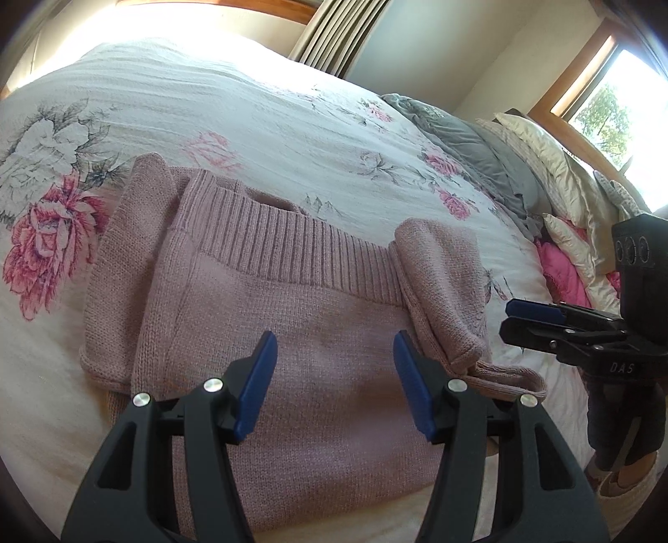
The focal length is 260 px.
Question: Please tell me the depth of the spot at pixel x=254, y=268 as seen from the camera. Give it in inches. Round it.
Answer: 7 inches.

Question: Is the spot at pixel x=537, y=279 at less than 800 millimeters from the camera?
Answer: Yes.

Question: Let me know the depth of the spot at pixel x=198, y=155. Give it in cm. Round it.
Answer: 21 centimeters.

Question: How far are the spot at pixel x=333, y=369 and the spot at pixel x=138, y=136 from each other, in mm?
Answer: 287 millimeters.

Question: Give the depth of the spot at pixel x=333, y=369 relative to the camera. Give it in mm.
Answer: 172 millimeters.

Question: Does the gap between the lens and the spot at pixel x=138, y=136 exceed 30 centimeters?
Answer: No.

